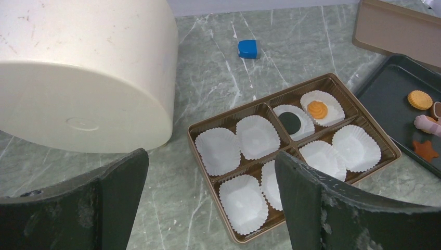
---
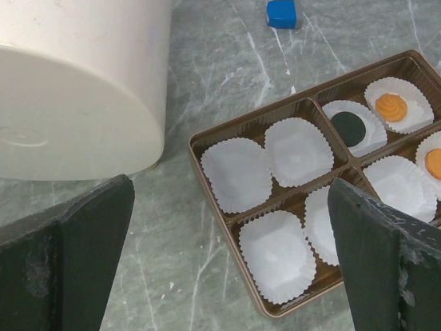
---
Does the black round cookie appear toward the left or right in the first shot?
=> right
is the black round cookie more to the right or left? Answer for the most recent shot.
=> right
